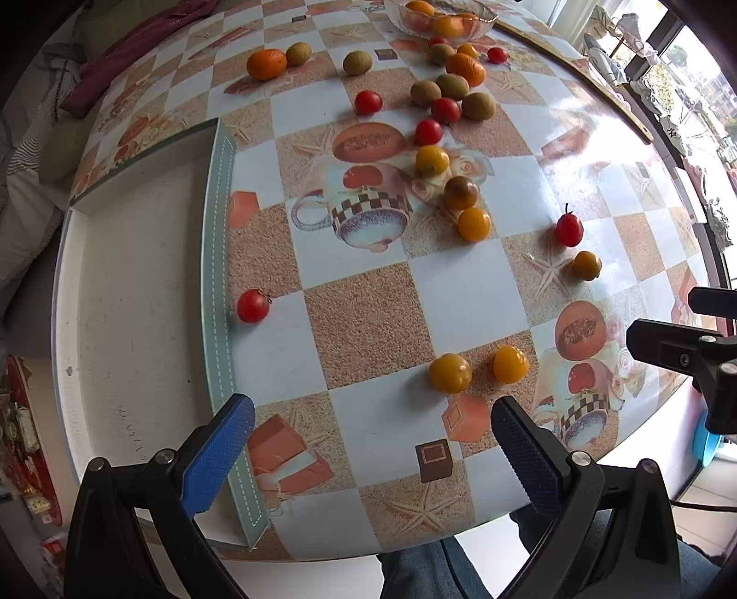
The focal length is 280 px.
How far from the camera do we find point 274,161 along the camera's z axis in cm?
17.9

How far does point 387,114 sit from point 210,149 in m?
0.14

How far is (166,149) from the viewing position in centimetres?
15.6

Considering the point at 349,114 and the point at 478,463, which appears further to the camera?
the point at 349,114

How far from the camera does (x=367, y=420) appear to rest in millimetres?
157

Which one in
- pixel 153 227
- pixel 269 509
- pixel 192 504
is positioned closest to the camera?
pixel 192 504

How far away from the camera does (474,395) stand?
0.516 ft

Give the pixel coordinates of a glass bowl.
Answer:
(484, 18)

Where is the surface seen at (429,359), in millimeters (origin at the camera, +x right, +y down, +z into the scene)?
(34, 26, 161)

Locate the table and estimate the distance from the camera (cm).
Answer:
[460, 295], 16.5 cm

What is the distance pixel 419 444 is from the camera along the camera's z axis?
6.02 inches

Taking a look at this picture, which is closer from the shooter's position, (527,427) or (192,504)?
(192,504)

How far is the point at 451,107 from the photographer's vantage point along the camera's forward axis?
0.533 feet

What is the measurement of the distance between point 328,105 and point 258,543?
0.34 meters

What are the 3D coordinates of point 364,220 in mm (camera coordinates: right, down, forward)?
(-4, -59, 172)

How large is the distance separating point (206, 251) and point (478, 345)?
0.17 meters

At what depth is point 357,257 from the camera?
0.17 m

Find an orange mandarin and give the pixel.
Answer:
(465, 69)

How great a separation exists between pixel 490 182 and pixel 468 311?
9.6 cm

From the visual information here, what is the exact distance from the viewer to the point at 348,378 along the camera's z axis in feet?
0.53

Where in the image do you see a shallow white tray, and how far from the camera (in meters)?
(137, 295), 0.164 meters
